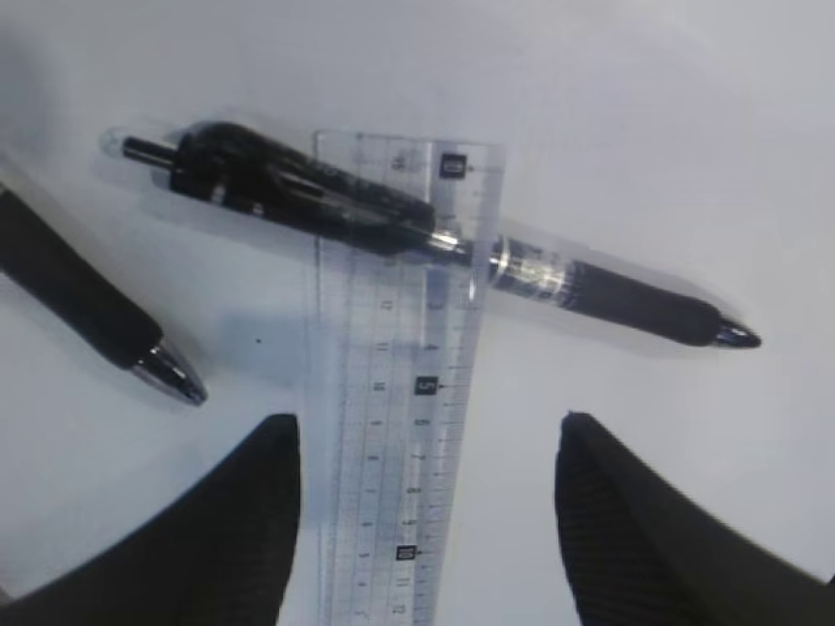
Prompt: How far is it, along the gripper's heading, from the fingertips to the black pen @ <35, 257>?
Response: 0.9 centimeters.

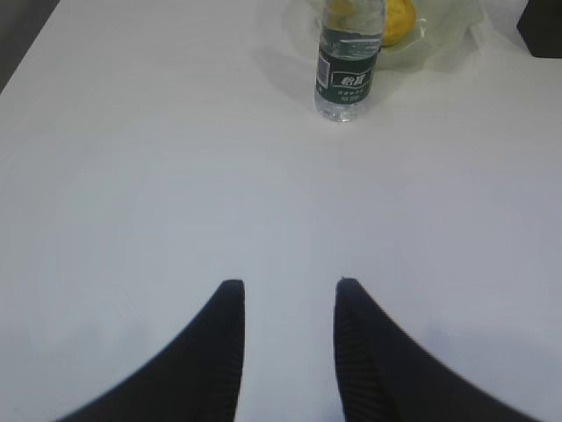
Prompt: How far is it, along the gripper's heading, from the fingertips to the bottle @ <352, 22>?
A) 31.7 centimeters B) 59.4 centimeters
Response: A

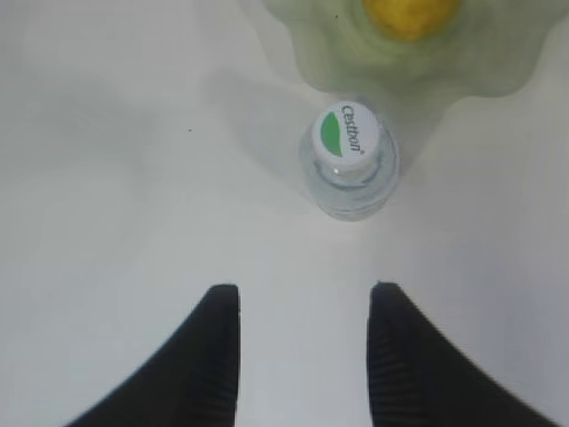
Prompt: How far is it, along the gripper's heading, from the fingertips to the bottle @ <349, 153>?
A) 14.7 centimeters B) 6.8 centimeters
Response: A

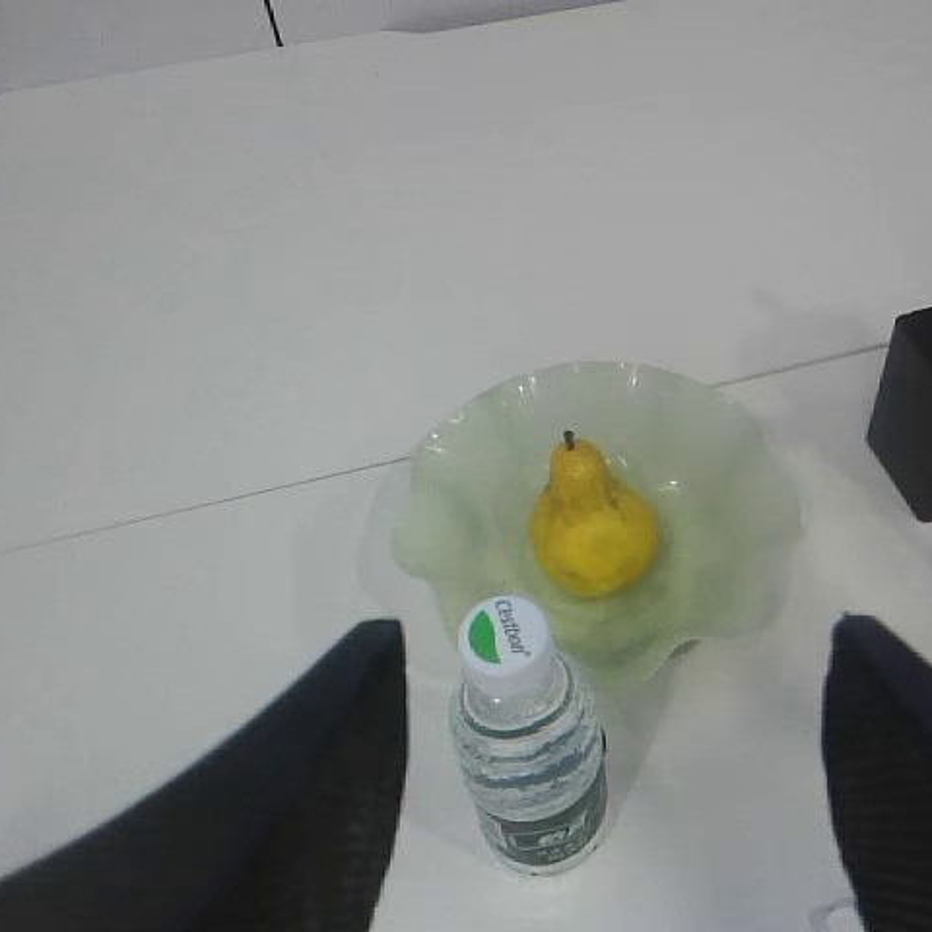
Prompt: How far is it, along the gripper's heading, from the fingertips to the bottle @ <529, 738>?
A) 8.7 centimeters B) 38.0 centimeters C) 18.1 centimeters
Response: C

